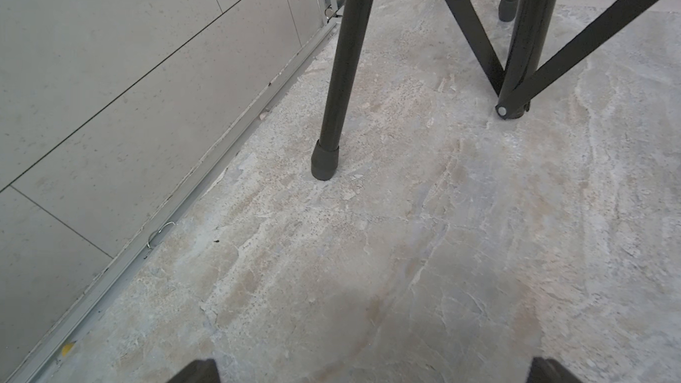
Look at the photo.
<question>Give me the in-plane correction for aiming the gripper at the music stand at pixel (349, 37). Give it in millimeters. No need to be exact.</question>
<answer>left by 13, then up by 72</answer>
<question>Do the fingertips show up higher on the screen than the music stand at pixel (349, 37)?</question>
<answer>no</answer>
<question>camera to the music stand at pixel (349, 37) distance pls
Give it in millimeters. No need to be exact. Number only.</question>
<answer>170</answer>
